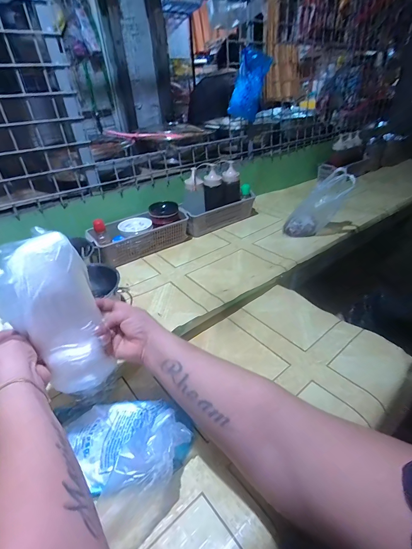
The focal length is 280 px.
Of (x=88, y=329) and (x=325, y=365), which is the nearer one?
(x=88, y=329)

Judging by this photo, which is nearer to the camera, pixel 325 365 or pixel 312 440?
pixel 312 440

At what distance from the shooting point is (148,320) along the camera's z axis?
476 mm

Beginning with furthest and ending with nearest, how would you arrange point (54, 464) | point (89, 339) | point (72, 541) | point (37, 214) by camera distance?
point (37, 214), point (89, 339), point (54, 464), point (72, 541)

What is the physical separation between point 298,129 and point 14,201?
1.059 meters

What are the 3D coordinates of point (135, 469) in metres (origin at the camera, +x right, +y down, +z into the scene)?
(-0.085, 0.234, 0.339)

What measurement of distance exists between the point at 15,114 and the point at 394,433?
103.4cm

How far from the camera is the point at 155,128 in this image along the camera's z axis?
5.725 feet

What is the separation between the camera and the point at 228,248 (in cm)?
87.4

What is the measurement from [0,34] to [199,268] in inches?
25.17

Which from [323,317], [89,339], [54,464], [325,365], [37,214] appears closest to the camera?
[54,464]

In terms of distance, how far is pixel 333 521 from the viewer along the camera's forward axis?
23.9 cm

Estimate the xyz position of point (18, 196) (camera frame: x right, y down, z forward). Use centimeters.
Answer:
(-45.7, -19.0, 69.0)

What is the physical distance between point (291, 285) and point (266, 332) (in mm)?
225

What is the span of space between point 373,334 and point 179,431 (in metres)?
0.426

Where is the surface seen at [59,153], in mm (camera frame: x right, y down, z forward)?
(-368, -305, 710)

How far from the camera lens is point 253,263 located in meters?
0.777

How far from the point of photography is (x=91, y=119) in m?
1.519

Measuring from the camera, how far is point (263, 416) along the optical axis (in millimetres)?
316

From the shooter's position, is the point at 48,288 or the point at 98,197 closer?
the point at 48,288

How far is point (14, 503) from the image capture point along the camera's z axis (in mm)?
237

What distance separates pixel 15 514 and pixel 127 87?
1.793m

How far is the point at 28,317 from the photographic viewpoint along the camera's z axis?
38.1 centimetres
